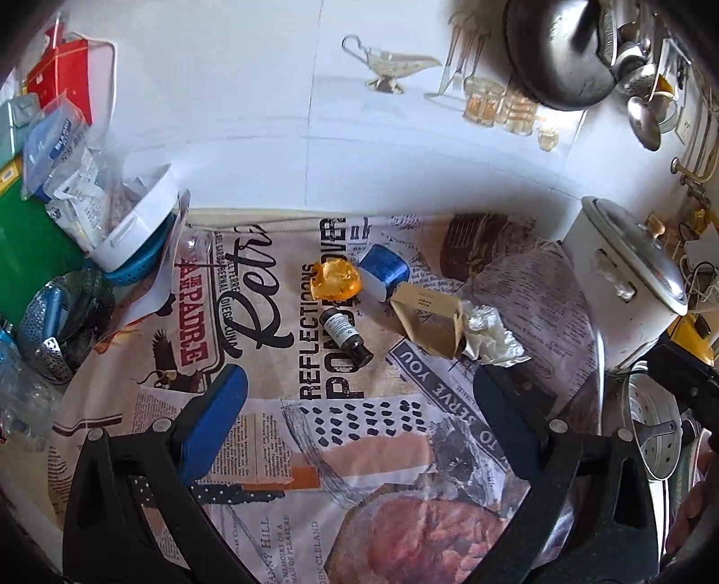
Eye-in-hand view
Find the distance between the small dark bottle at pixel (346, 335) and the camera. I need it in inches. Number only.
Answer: 11.4
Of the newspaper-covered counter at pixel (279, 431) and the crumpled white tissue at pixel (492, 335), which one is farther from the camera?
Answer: crumpled white tissue
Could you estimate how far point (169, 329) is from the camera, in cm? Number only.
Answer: 27.8
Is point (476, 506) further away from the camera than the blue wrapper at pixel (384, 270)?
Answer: nope
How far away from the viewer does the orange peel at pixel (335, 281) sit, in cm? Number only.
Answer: 32.7
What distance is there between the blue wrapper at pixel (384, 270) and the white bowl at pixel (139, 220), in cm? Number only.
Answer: 30.0
